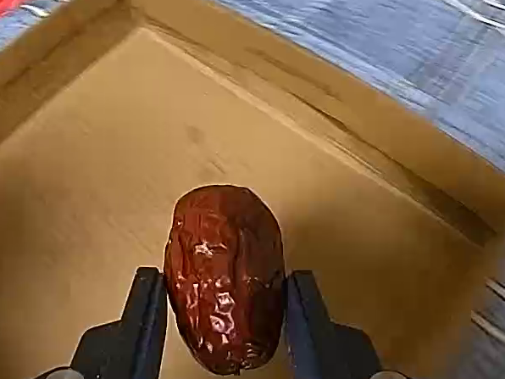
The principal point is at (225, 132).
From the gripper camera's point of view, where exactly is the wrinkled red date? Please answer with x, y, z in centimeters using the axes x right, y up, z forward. 0.1, -2.2, 10.8
